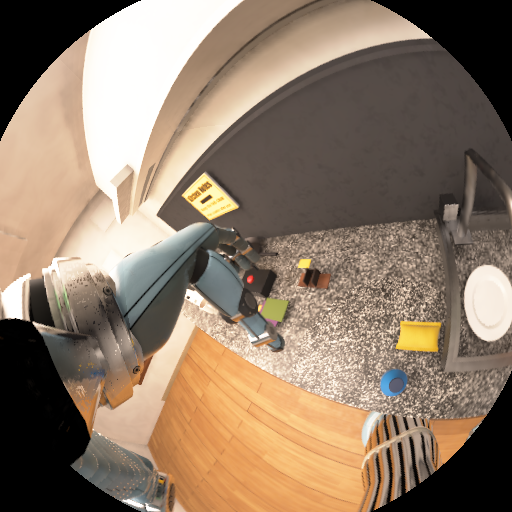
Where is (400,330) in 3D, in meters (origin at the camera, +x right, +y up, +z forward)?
(0.446, -0.230, 0.350)

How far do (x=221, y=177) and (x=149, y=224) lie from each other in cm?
192.4

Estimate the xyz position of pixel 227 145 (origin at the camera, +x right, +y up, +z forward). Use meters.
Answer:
(-0.124, 0.482, 0.622)

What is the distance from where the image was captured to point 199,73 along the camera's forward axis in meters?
0.27

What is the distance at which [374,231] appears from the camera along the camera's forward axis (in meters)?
0.63

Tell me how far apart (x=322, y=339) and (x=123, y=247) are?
8.274ft

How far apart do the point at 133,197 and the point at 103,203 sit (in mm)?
1428

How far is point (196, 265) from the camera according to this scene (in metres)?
0.10

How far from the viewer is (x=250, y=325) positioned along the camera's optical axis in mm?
124

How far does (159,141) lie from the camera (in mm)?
566

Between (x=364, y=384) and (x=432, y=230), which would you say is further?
(x=432, y=230)

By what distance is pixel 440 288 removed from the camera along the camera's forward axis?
31.2cm

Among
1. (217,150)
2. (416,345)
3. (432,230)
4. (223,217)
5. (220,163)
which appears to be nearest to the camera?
(416,345)

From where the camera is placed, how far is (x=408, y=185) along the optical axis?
0.41 meters

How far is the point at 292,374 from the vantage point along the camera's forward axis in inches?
20.23

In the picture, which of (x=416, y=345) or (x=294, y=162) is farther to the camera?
(x=294, y=162)

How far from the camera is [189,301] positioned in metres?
1.38

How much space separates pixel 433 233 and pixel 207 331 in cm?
130.8

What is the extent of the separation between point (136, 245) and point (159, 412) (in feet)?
10.01

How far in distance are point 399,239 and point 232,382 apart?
2.05m

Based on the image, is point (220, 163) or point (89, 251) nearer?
point (220, 163)

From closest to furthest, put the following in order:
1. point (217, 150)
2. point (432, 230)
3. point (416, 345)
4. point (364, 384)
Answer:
point (416, 345)
point (364, 384)
point (432, 230)
point (217, 150)

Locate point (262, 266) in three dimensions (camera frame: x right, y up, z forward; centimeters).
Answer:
(3.9, -6.3, 101.5)
